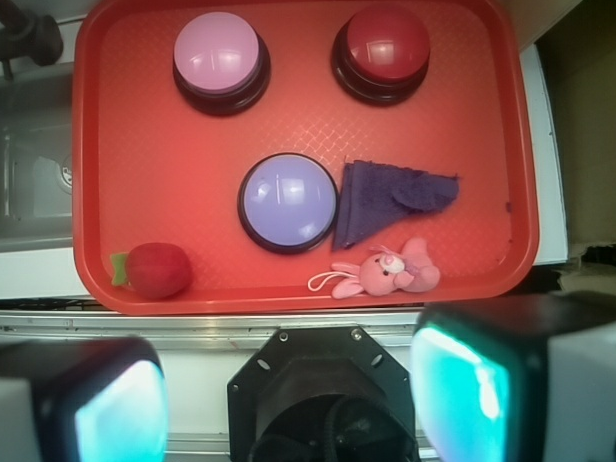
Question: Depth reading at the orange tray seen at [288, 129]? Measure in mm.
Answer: Estimated at 292 millimeters.

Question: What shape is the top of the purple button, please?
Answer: The top of the purple button is round.

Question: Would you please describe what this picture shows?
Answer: A robot gripper is above a red tray holding three domed buttons, a folded purple cloth, a pink plush bunny and a red plush fruit, with part of a sink visible on the left.

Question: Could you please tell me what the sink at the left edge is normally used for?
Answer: Washing things with water

